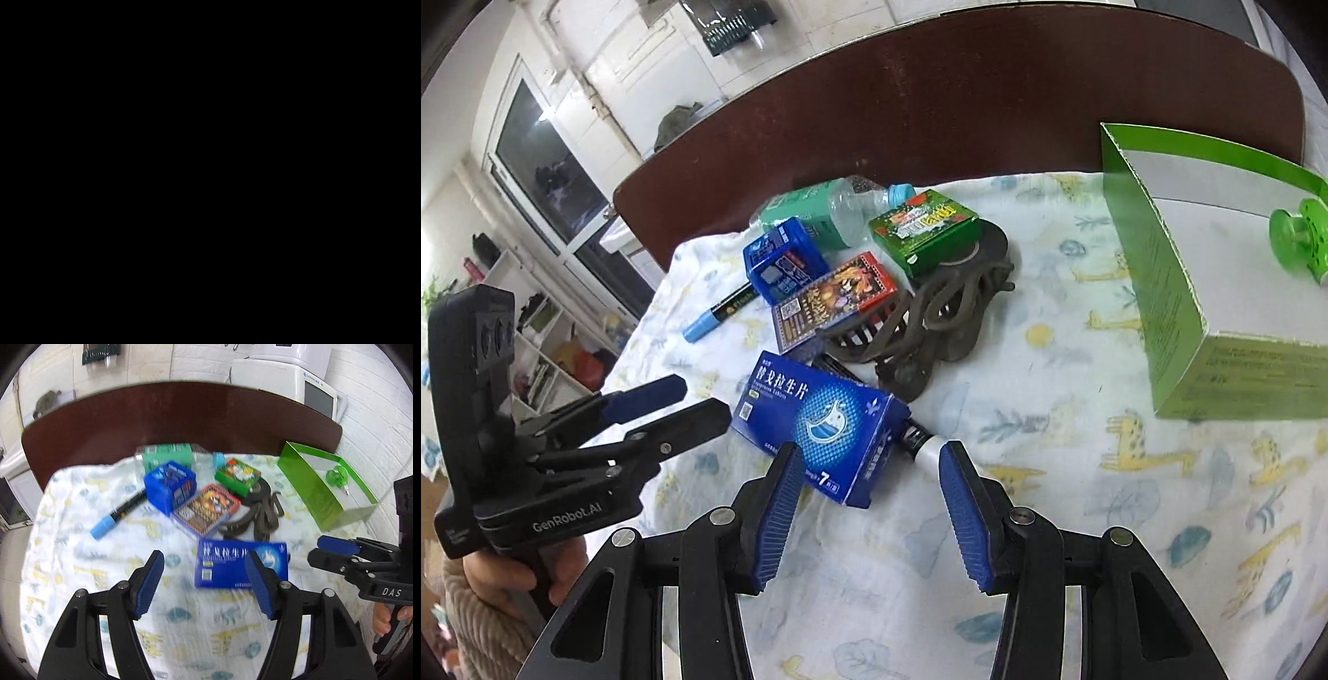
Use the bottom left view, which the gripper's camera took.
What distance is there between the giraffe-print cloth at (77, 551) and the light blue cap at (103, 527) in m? 0.055m
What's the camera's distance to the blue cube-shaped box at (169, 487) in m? 0.182m
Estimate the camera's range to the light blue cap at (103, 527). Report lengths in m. 0.179m
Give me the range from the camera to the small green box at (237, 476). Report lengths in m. 0.234m
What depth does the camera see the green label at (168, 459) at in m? 0.223m
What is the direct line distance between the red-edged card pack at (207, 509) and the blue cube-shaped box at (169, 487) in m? 0.059m
